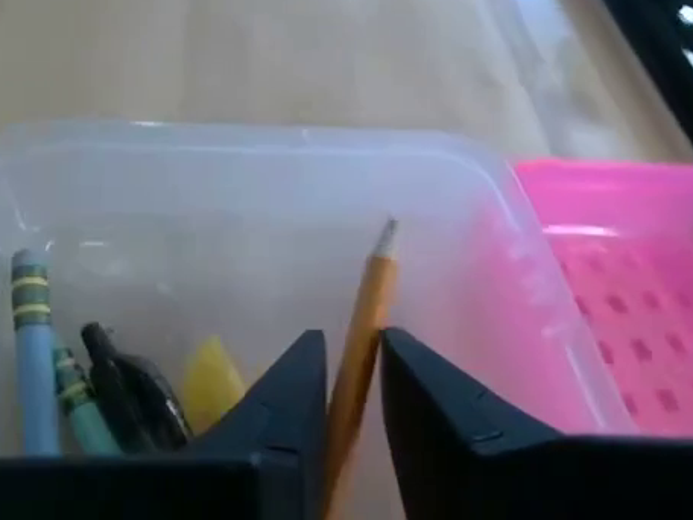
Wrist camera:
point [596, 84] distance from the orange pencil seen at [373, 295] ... 24 cm
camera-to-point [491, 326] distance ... 15 cm
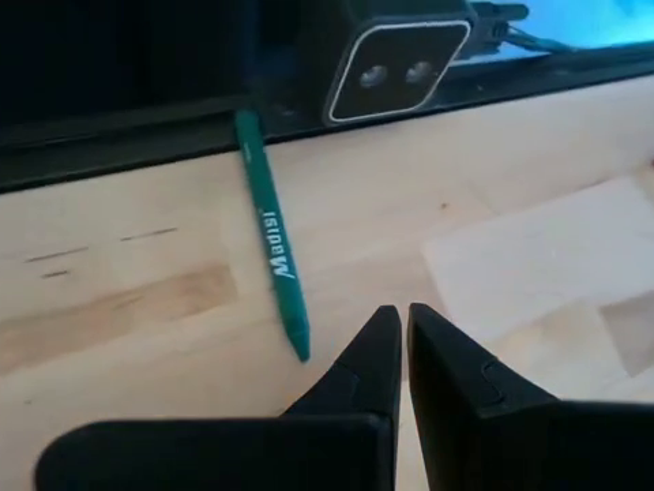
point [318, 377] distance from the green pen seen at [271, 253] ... 4 cm
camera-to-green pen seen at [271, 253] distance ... 15 cm
